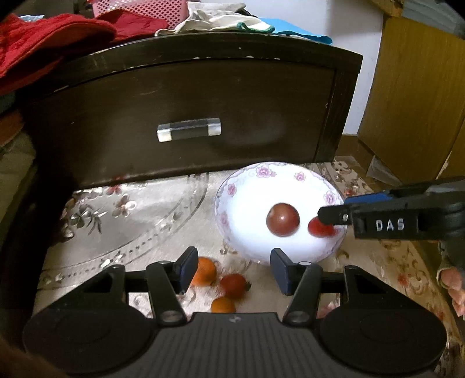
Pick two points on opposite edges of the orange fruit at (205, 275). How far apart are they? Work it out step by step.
Real span ≈ 3.4 cm
Edge pixels: (202, 287), (210, 258)
Span in pixels = √((210 − 202)² + (287 − 258)²) = 30 px
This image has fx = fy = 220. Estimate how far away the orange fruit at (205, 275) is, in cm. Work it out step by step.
Depth = focal length × real span / span in pixels = 220 × 3.4 / 30 = 24.9 cm
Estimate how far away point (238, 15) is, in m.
0.256
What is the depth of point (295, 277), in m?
0.097
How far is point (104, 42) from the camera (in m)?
0.202
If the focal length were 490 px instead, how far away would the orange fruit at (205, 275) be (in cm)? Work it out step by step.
Depth = focal length × real span / span in pixels = 490 × 3.4 / 30 = 55.5 cm
